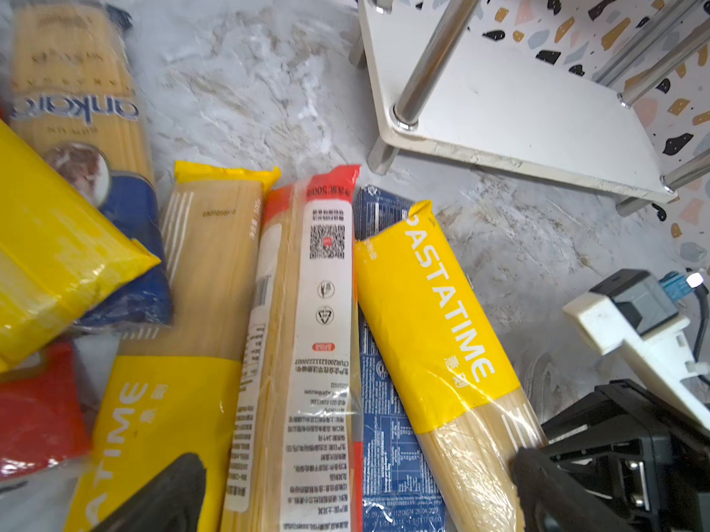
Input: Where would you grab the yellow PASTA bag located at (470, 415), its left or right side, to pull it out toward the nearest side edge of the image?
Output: right
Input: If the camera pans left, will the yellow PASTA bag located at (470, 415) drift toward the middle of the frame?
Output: no
